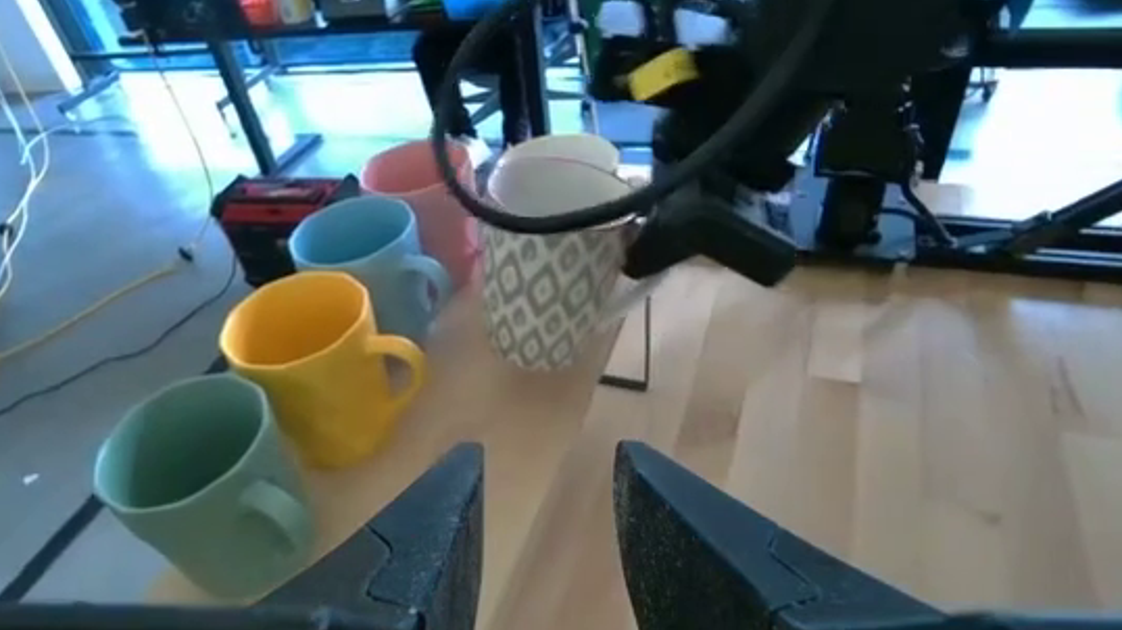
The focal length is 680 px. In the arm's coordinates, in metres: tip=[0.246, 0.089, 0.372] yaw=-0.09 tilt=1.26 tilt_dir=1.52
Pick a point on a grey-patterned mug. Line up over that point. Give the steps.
Grey-patterned mug: at (553, 280)
Spot straight below the gripper: below the picture
Offset right in the picture ≈ 0.012 m
Offset up in the picture ≈ 0.234 m
Picture right, in the arm's axes = (cos(yaw), sin(yaw)) = (cos(-0.09), sin(-0.09)) = (0.996, -0.090)
Picture up, in the arm's axes = (-sin(yaw), cos(yaw)) = (0.090, 0.996)
Move = offset right · picture right + offset up · picture up = 0.012 · (0.996, -0.090) + 0.234 · (0.090, 0.996) = (0.033, 0.232) m
New position = tip + move = (0.246, 0.089) + (0.033, 0.232) = (0.279, 0.321) m
Distance to move = √(0.033² + 0.232²) = 0.234 m
Already lined up (within 0.02 m)? 0.234 ≥ 0.02, so no
